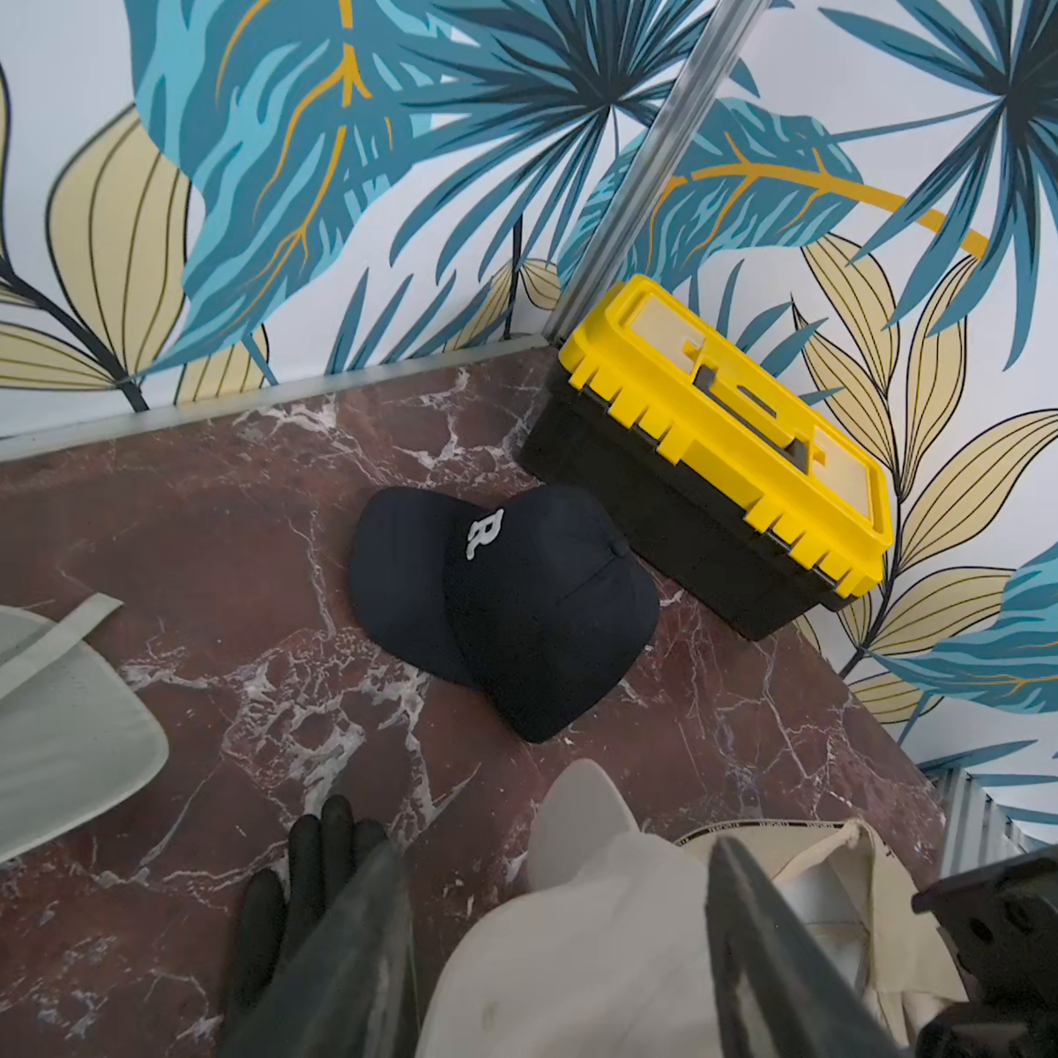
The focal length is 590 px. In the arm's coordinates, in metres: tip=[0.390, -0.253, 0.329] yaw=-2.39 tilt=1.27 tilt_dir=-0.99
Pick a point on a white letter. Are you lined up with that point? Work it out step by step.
White letter: at (483, 532)
Where the gripper would land if lowered vertically: (255, 1042)
Gap right in the picture ≈ 0.063 m
Gap up in the picture ≈ 0.285 m
Picture right, in the arm's axes = (cos(yaw), sin(yaw)) = (cos(-2.39), sin(-2.39)) = (-0.731, -0.683)
Picture up, in the arm's axes = (-sin(yaw), cos(yaw)) = (0.683, -0.731)
Move = gap right × picture right + gap up × picture up = 0.063 × (-0.731, -0.683) + 0.285 × (0.683, -0.731) = (0.149, -0.251) m
New position = tip + move = (0.390, -0.253) + (0.149, -0.251) = (0.539, -0.504) m
Length of the move = √(0.149² + (-0.251)²) = 0.292 m
Lined up (within 0.02 m)? 0.292 ≥ 0.02, so no
